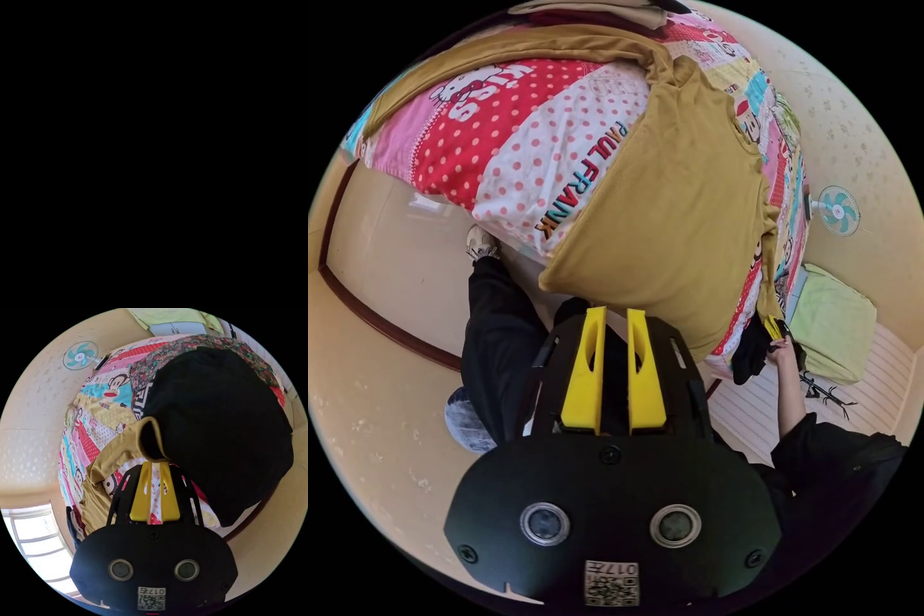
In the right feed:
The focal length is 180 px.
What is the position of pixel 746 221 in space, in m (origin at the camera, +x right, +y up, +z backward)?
(0.342, 0.250, -0.374)

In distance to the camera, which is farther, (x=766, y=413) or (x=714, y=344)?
(x=766, y=413)

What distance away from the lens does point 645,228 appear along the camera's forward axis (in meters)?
0.236

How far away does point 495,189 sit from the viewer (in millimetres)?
145

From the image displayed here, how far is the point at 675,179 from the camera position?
230mm

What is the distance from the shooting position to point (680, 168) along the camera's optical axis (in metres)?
0.226

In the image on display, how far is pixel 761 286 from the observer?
1.855ft

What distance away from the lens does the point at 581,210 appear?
0.196m

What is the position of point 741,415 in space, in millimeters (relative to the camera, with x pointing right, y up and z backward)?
(1656, -1358, -1905)

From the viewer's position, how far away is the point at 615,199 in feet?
0.658

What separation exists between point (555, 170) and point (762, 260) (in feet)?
2.220

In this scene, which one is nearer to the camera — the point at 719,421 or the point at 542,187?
the point at 542,187

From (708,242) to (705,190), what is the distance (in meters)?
0.101

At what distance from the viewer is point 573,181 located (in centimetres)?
17.6

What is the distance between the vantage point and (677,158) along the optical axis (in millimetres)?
216

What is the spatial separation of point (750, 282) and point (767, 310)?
0.714ft

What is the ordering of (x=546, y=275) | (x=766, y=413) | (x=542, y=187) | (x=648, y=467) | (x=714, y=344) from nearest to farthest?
1. (x=648, y=467)
2. (x=542, y=187)
3. (x=546, y=275)
4. (x=714, y=344)
5. (x=766, y=413)

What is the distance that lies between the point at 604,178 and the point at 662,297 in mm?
201

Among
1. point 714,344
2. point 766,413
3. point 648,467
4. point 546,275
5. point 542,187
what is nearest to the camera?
point 648,467

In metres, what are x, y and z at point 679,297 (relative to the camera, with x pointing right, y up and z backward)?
(0.107, 0.031, -0.313)

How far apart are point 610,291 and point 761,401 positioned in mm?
2653

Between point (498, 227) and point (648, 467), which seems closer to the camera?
point (648, 467)

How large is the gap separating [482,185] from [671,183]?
259mm
